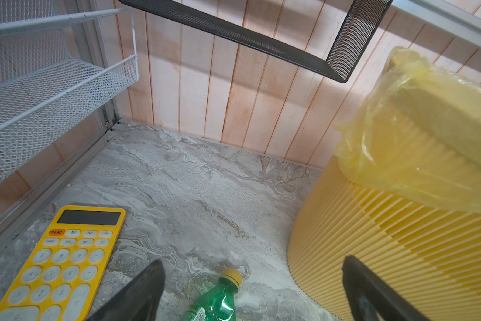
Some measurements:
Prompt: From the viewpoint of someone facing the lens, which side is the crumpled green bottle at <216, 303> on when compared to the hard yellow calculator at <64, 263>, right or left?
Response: left

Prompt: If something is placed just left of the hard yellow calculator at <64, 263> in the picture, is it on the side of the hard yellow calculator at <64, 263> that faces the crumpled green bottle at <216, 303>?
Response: no

